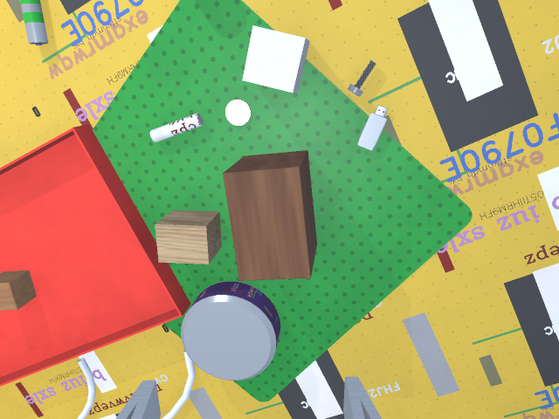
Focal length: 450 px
camera range to the can located at (231,331): 381 millimeters
camera depth of the bolt located at (362,79): 333 millimeters
depth at the coin located at (238,112): 359 millimeters
the battery located at (176,127) depth: 361 millimeters
